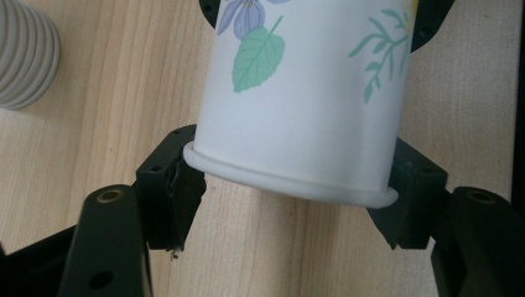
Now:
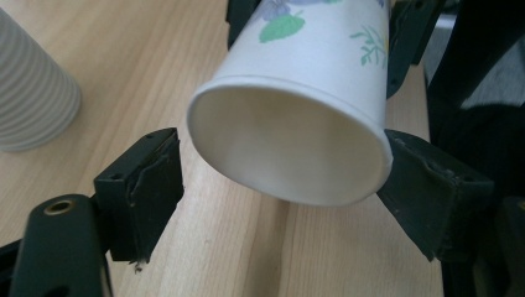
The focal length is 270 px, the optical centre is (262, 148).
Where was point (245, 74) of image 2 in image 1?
moved
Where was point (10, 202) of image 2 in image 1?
[28, 160]
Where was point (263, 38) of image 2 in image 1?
moved
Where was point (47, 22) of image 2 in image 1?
out of view
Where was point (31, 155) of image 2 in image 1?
[31, 110]
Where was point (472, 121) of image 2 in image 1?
out of view
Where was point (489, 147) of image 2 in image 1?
out of view
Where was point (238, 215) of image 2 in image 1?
hidden
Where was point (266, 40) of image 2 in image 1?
moved
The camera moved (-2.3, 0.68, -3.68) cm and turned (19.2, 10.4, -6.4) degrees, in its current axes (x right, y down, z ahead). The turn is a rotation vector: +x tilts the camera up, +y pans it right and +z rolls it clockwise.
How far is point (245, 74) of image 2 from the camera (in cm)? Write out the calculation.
In image 1: it moved, so can't triangulate
Estimated depth ≈ 6.7 cm
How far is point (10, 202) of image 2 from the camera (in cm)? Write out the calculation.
In image 1: (28, 160)
Lens distortion: small
Corrected for the turn = (28, 160) rotated by (-19.2, -10.4, 6.4) degrees = (-102, 231)
Disparity in x = -102 - 10 = -112 px
Pixels from centre = -102 - 262 = -364 px
Depth = (focal length · move right - pixels from centre · move ahead) / disparity = (270 · (-2.3) - (-364) · (-3.68)) / (-112) = (-621 - 1339.52) / (-112) = -1960.52 / (-112) = 17.5 cm
